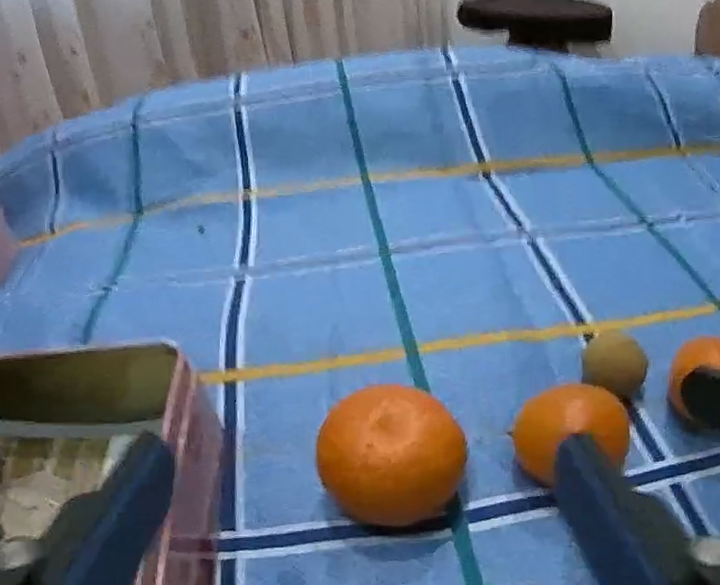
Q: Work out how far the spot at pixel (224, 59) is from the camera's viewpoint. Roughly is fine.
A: 1.28 m
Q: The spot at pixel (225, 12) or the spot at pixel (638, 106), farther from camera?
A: the spot at pixel (225, 12)
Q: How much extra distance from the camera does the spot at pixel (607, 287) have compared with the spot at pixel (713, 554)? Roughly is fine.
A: 0.19 m
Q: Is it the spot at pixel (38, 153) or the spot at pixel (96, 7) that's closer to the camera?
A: the spot at pixel (38, 153)
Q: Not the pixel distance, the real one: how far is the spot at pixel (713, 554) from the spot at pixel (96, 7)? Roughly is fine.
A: 1.27 m
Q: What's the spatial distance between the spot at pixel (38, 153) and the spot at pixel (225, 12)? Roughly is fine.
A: 1.01 m
